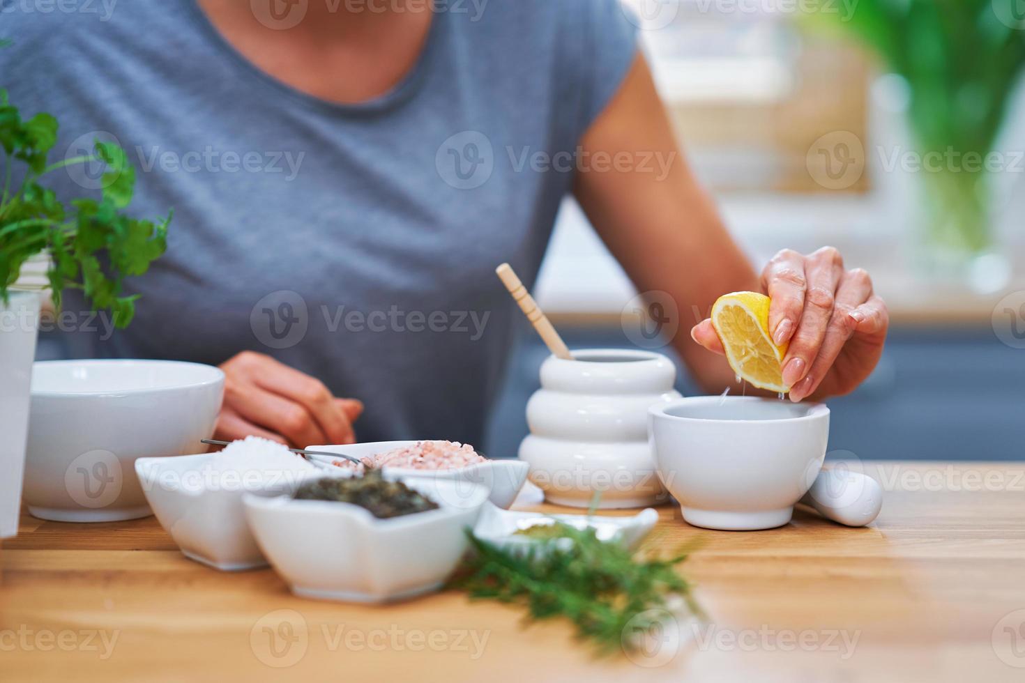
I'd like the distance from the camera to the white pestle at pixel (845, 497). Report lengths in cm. 97
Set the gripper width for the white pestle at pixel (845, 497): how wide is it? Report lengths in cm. 3
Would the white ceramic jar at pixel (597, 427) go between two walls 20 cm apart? yep
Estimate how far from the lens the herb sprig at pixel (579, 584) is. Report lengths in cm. 82
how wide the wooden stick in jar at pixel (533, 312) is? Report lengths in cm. 1
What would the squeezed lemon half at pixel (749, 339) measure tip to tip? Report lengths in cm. 7
